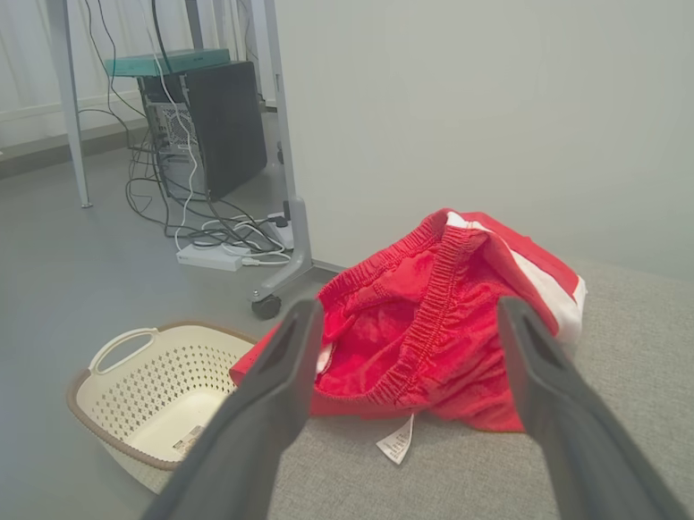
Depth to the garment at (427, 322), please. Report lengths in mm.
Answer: 265 mm
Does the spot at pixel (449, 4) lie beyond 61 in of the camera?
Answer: no
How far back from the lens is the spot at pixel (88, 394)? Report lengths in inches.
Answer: 31.2 in
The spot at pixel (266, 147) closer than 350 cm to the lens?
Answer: yes
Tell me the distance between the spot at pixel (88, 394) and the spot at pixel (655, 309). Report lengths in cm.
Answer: 85.4 cm
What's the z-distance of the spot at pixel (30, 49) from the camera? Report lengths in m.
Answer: 1.741 m
